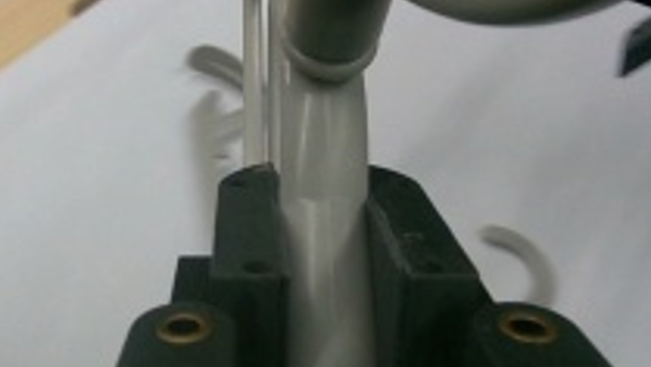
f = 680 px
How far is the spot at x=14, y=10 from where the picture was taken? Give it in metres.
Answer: 0.549
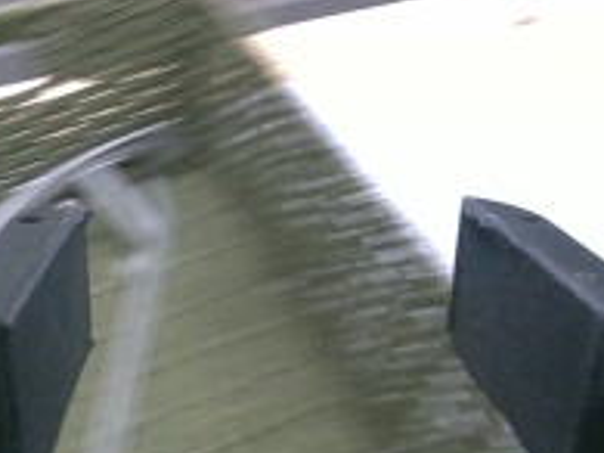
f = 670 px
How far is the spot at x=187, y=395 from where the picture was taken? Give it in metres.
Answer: 0.309
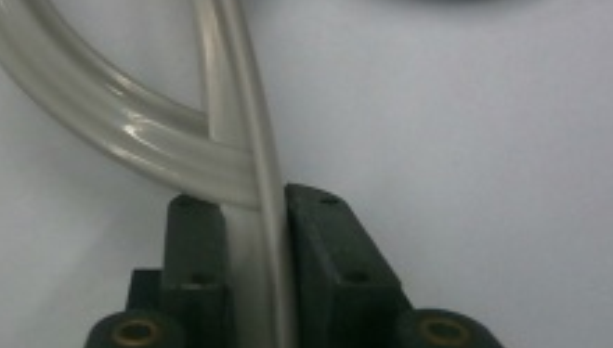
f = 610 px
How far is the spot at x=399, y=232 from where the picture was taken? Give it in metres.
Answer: 0.120
